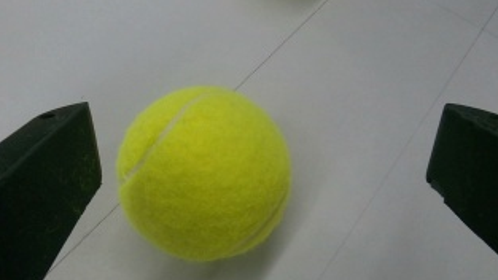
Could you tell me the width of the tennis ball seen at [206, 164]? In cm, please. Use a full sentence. Width-wise, the tennis ball seen at [206, 164] comes in at 6.0 cm.
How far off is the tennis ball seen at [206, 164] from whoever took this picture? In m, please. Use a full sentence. The depth of the tennis ball seen at [206, 164] is 0.105 m.
